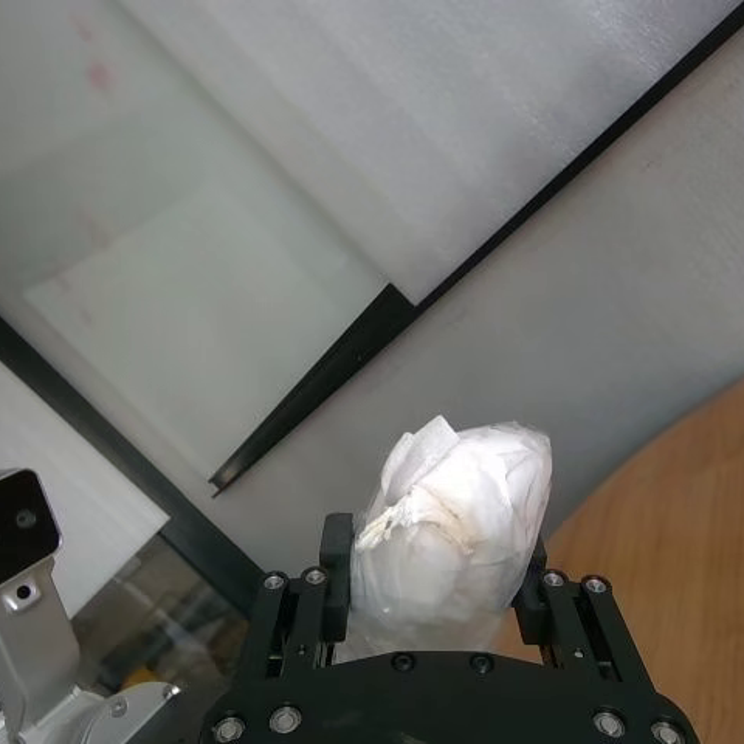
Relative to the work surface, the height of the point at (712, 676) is zero centimetres.
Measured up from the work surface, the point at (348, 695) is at twenty-three centimetres.
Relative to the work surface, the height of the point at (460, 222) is twenty-eight centimetres.
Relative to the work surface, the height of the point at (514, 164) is twenty-eight centimetres.
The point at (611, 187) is twenty-one centimetres above the work surface.
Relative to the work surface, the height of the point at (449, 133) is thirty-five centimetres.
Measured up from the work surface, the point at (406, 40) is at forty-two centimetres.
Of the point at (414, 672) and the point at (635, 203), the point at (635, 203) is lower.
